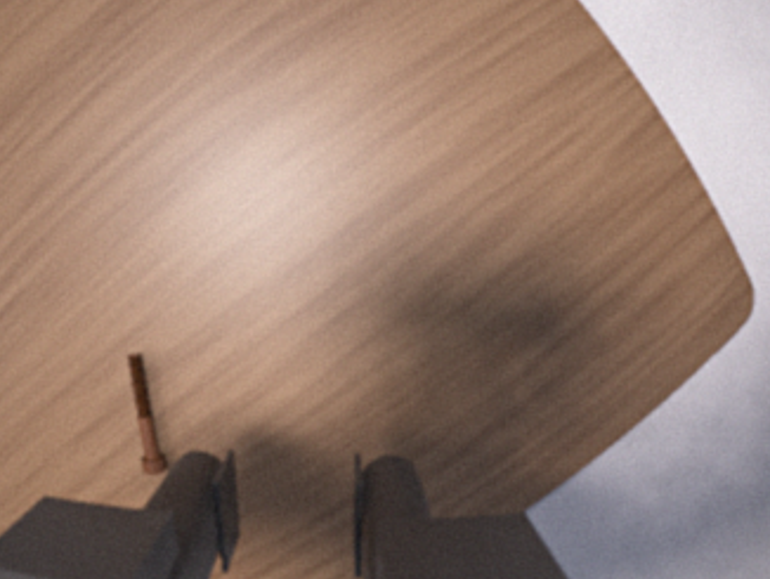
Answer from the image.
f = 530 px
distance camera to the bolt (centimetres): 14.0
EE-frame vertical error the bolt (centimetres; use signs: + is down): -0.7
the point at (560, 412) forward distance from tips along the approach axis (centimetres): 3.2
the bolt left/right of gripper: left
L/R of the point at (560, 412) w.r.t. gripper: right
